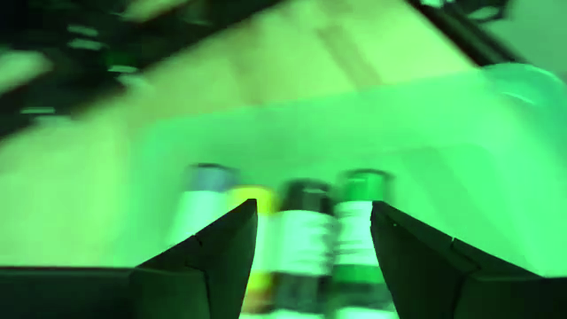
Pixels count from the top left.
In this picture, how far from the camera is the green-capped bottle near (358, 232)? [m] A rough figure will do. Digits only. 0.17
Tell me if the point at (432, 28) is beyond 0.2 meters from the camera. yes
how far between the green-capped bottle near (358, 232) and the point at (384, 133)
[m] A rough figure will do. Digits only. 0.10
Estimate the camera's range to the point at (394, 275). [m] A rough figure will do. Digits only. 0.09
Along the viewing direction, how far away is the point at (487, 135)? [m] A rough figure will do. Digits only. 0.21
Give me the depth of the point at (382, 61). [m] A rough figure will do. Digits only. 0.26
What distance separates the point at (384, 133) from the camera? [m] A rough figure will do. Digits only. 0.23
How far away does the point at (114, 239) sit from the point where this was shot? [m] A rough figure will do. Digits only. 0.25
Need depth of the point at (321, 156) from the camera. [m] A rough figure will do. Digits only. 0.23
